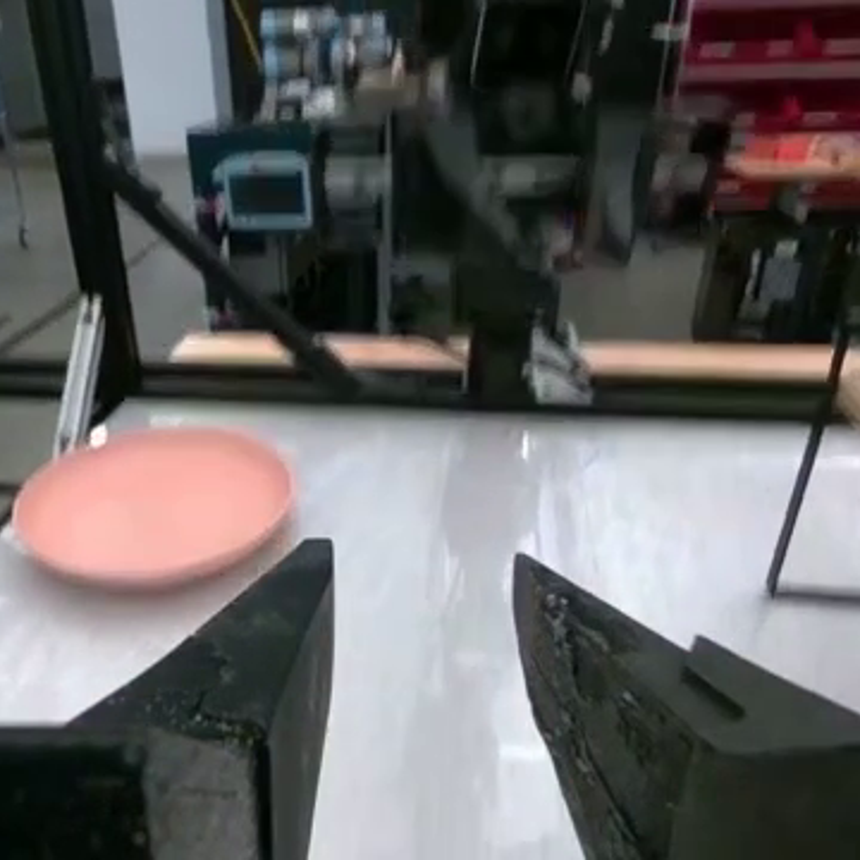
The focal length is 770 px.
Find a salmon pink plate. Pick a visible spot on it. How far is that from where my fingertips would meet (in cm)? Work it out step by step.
Where the fingertips would meet: at (411, 564), depth: about 10.9 cm
Salmon pink plate: at (156, 505), depth: about 57.6 cm
Forward = object depth - fingertip depth = 57.6 - 10.9 = 46.7 cm
Right of the fingertips: about -14.5 cm
Down from the fingertips: about 3.6 cm
Straight-line distance = sqrt(forward^2 + right^2 + down^2) = sqrt(46.7^2 + (-14.5)^2 + 3.6^2) = 49.0 cm
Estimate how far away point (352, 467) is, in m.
0.62
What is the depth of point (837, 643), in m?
0.43
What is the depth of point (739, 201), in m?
2.78
